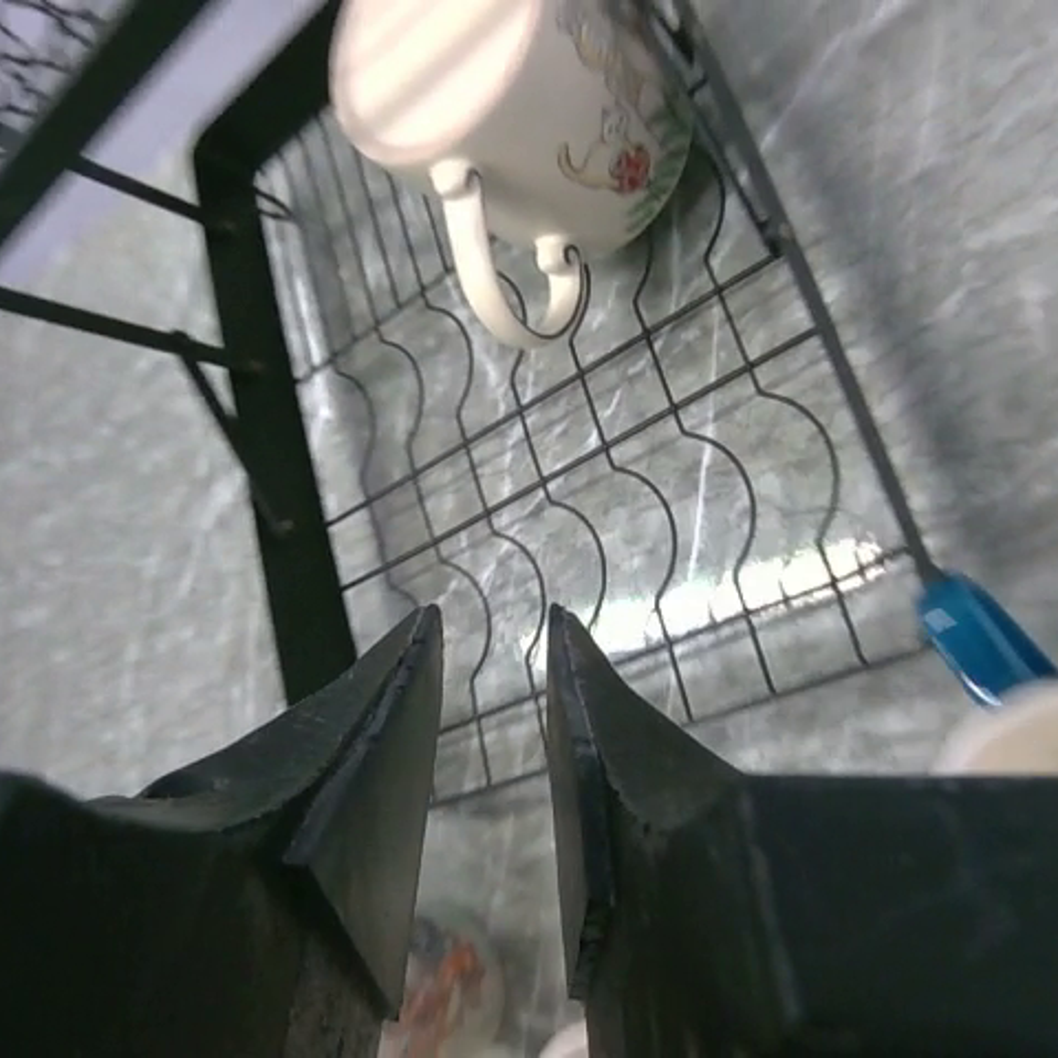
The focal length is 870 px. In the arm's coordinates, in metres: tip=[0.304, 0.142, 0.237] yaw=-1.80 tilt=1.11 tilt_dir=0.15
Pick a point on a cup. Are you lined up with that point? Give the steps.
Cup: pixel (536, 111)
Going straight down, the gripper lands at: (869, 625)
Offset right in the picture ≈ -0.074 m
Offset up in the picture ≈ 0.180 m
Picture right, in the arm's axes = (cos(yaw), sin(yaw)) = (cos(-1.80), sin(-1.80)) = (-0.227, -0.974)
Picture up, in the arm's axes = (-sin(yaw), cos(yaw)) = (0.974, -0.227)
Move = offset right × picture right + offset up × picture up = -0.074 × (-0.227, -0.974) + 0.180 × (0.974, -0.227) = (0.192, 0.031) m
Target = tip + move = (0.304, 0.142) + (0.192, 0.031) = (0.496, 0.173) m
Distance to move = √(0.192² + 0.031²) = 0.194 m
Lined up (within 0.02 m)? 0.194 ≥ 0.02, so no
